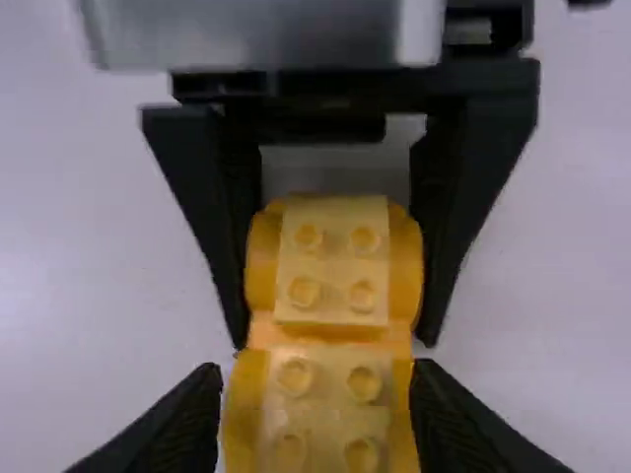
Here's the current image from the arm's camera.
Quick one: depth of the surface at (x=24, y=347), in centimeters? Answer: Roughly 14.4 centimeters.
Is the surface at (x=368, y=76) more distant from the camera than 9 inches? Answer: No.
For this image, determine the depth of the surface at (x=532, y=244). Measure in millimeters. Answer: Roughly 155 millimeters.
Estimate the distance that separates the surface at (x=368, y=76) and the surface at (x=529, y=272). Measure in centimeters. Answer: Roughly 10.4 centimeters.
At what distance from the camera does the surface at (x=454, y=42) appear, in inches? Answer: Roughly 4.0 inches.
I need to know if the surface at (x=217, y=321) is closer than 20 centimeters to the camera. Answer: Yes.
